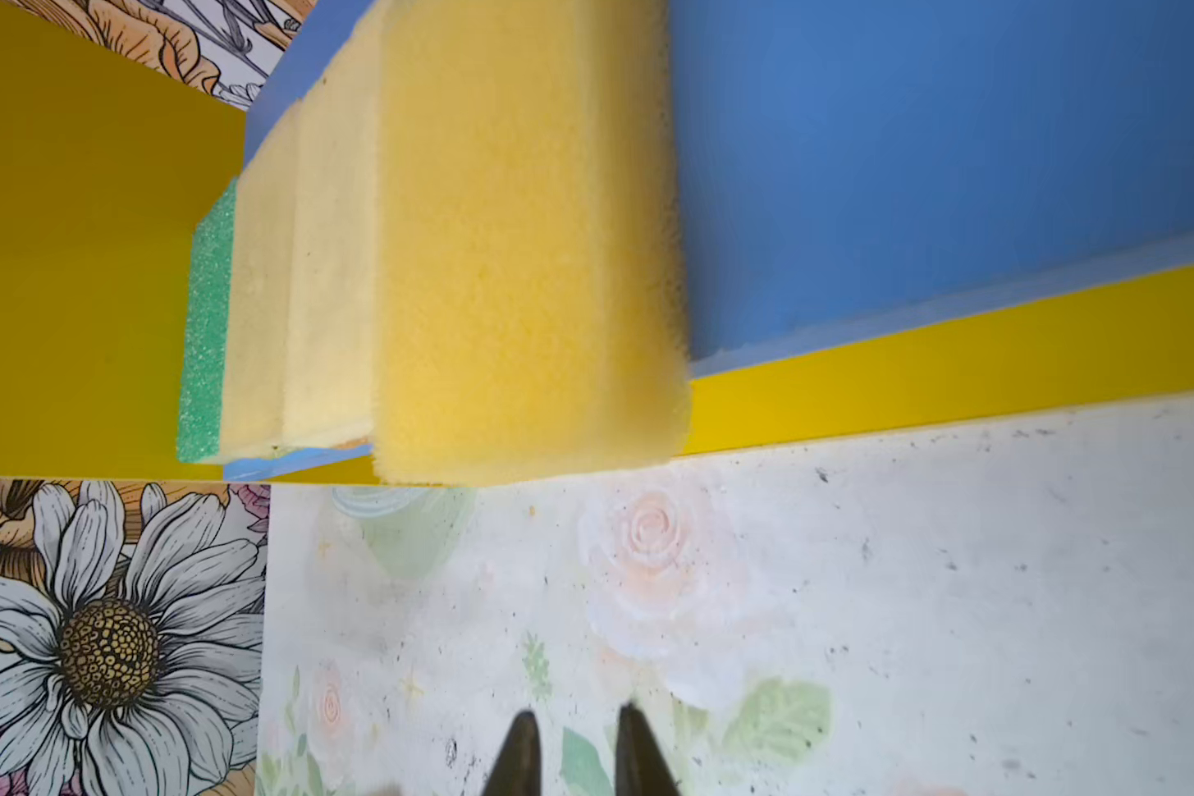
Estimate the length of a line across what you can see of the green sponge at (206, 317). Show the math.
Real size ≈ 11.5 cm
Opposite edges: (196, 462), (215, 202)
Size in the image = √((215 − 196)² + (462 − 202)²) = 261 px
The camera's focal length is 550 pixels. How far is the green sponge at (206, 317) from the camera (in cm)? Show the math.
Depth = focal length × real size ÷ size in the image = 550 × 11.5 ÷ 261 = 24.2 cm
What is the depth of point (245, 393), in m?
0.21
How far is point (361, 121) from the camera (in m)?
0.15
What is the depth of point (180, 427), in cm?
27.1
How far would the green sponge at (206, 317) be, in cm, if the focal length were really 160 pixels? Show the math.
Depth = focal length × real size ÷ size in the image = 160 × 11.5 ÷ 261 = 7.0 cm
